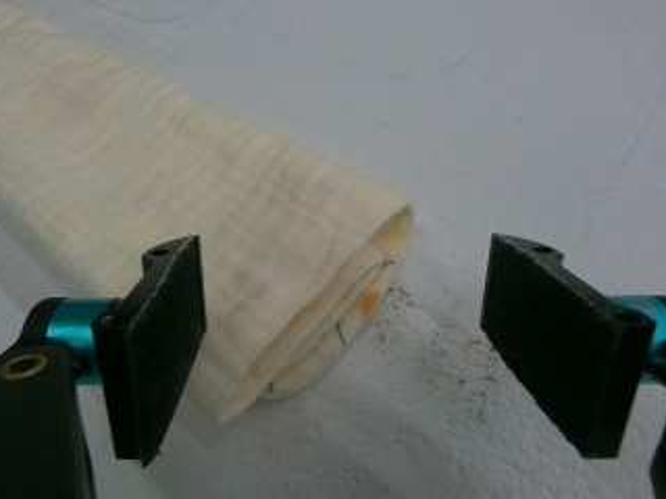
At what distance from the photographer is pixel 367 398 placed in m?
0.12

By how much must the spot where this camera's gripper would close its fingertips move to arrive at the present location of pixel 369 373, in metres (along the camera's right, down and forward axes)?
(0.010, 0.028, 0.014)

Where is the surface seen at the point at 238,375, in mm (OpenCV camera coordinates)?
(-24, 31, 111)

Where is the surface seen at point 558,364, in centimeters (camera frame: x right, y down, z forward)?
(3.8, 2.0, 7.9)

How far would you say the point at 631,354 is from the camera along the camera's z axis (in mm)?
69

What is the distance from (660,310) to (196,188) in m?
0.11

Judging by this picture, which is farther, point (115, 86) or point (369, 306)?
point (115, 86)

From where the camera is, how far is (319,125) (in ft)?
0.59

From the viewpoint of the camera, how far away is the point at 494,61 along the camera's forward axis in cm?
19.7

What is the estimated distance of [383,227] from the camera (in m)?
0.13

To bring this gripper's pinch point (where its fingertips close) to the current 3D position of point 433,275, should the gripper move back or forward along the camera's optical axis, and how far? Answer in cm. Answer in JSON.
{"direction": "forward", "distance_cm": 3.0}

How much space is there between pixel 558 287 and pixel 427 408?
2.24 inches

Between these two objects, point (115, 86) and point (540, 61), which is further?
point (540, 61)

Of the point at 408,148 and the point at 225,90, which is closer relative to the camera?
the point at 408,148

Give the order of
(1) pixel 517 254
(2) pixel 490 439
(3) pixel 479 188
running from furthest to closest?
(3) pixel 479 188 → (2) pixel 490 439 → (1) pixel 517 254

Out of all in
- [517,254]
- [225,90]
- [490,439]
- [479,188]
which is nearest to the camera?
[517,254]

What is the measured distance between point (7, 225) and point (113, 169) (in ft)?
0.18

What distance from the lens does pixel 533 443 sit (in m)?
0.12

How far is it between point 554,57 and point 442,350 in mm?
143

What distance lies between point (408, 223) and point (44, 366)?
10.5cm

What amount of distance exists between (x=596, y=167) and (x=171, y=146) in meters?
0.15

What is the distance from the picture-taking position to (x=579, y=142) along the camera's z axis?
6.71 inches

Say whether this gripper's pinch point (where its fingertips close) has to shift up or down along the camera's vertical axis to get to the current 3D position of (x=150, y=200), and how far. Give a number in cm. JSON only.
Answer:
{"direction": "up", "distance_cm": 2.1}

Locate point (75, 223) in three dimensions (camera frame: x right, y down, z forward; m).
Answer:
(-0.075, -0.008, 0.126)

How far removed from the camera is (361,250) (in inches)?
5.04

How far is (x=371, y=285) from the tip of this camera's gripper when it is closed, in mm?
25

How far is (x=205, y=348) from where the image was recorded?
0.330ft
